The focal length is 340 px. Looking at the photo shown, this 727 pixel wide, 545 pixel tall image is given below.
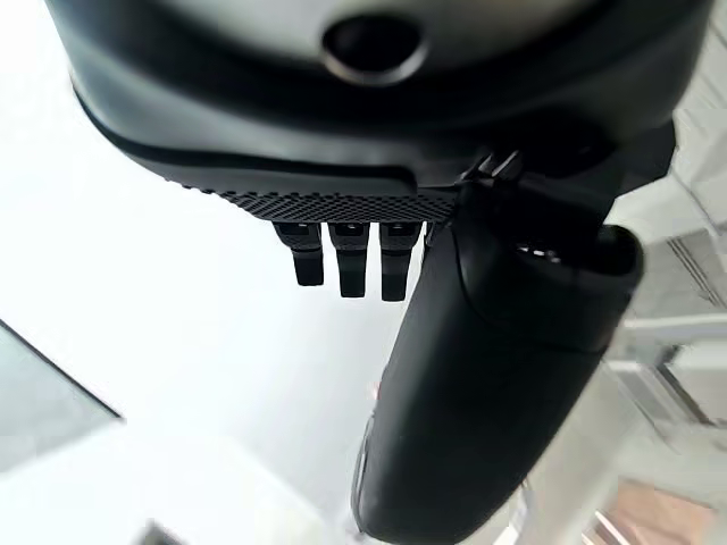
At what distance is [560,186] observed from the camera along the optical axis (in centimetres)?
5.3

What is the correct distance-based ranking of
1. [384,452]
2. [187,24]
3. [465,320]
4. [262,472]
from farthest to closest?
[262,472] → [384,452] → [465,320] → [187,24]

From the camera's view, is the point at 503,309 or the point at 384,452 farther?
the point at 384,452

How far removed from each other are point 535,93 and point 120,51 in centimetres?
5.2

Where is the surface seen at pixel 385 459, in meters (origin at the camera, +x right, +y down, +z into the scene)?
(0.001, 0.041, 0.083)

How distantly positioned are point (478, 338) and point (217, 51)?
56 millimetres

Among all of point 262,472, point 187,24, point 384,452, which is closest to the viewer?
point 187,24

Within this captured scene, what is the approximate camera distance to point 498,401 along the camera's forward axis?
0.07m

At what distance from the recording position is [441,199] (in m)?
0.07

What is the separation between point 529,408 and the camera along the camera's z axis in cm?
6.5

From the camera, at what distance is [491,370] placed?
6.3cm

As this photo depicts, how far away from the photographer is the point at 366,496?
3.74 inches

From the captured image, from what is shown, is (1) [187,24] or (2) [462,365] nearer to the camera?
(1) [187,24]

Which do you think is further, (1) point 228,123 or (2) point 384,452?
(2) point 384,452

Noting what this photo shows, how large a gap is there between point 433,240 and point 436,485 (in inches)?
2.20

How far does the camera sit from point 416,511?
0.09 meters

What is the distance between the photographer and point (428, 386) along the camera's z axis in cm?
6.9

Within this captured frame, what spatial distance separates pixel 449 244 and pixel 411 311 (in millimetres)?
18

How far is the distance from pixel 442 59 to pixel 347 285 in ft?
0.49

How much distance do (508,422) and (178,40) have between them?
7.9 cm

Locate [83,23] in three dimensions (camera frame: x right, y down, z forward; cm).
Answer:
(-3.6, -3.2, 4.1)

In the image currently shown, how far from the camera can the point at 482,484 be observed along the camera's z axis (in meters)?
0.07

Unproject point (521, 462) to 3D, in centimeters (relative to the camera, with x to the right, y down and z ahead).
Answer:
(2.9, 3.6, 7.1)
